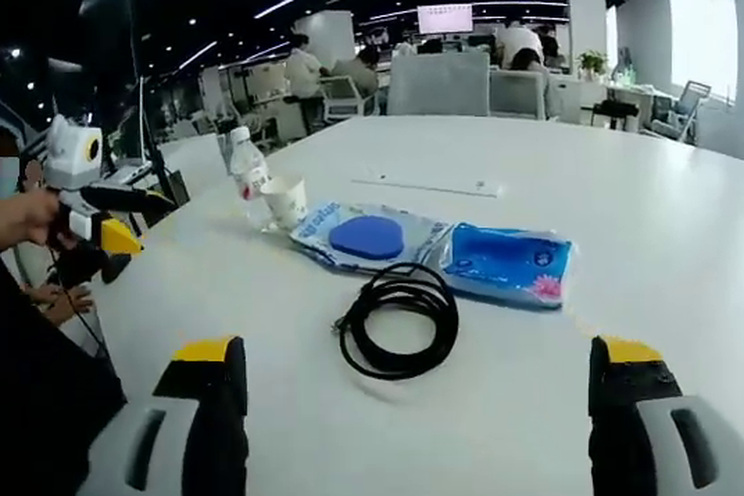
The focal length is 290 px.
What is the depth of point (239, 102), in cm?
417.9
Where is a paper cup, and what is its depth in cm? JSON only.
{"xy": [285, 199], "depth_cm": 40.6}
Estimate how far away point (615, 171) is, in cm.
54.1
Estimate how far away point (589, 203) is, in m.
0.441
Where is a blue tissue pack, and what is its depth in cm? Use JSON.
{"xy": [514, 267], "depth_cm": 30.4}
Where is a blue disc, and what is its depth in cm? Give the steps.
Pixel: (368, 236)
Opposite edges: (329, 237), (401, 237)
Size in the image = 401 − 329 = 72 px
Actual size ≈ 10.3 cm
Depth = focal length × actual size ÷ size in the image = 290 × 10.3 ÷ 72 = 41.5 cm
